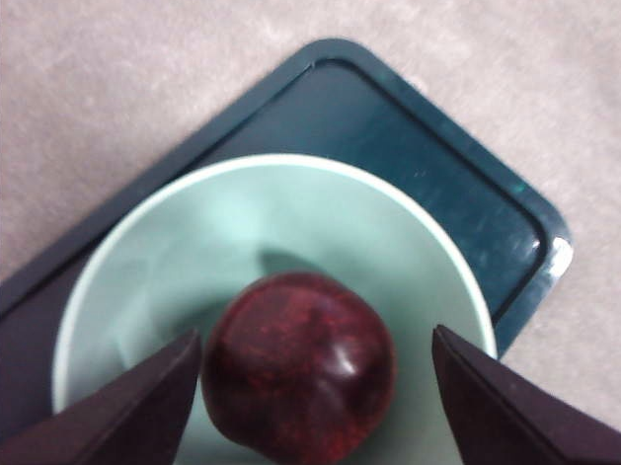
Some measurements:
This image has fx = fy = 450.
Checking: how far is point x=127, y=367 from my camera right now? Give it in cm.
14.5 cm
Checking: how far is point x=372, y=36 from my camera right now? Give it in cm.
24.2 cm
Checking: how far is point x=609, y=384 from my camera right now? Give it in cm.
19.5 cm
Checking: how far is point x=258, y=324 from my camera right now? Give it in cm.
12.8 cm
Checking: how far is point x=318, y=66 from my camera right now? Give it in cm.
22.7 cm
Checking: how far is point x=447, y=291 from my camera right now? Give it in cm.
14.9 cm
